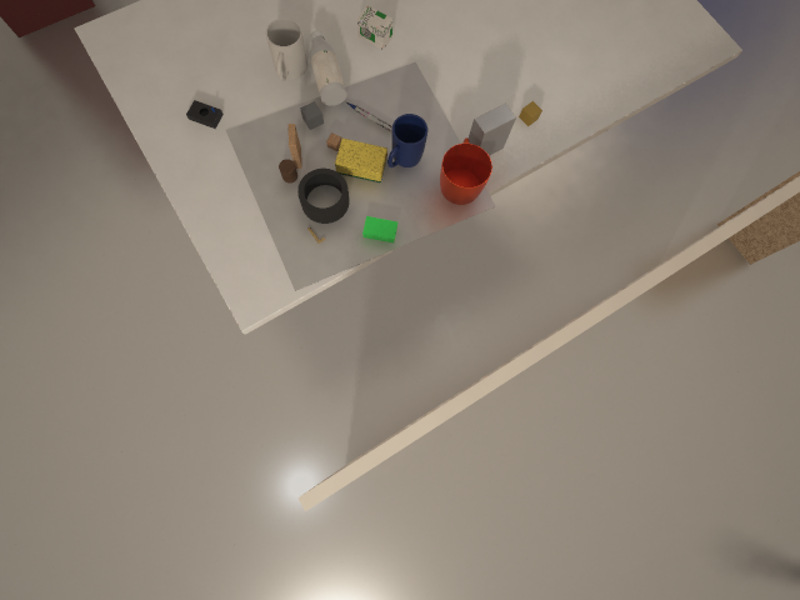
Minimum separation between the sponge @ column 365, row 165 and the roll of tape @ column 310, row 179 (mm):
19
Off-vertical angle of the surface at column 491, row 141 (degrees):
0
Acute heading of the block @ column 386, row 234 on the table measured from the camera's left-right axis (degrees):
10
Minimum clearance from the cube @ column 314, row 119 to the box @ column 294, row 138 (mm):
47
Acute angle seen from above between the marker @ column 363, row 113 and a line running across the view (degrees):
33
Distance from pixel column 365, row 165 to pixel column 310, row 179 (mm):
116
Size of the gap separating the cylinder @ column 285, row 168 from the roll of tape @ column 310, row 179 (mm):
29
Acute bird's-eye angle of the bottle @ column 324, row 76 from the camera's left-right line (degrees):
74
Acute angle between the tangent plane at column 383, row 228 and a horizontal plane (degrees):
0
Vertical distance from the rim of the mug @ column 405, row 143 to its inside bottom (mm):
87
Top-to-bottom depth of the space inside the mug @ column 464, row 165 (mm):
85
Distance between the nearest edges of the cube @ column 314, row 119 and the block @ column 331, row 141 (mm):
42
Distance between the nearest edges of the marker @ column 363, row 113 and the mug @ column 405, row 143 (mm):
10
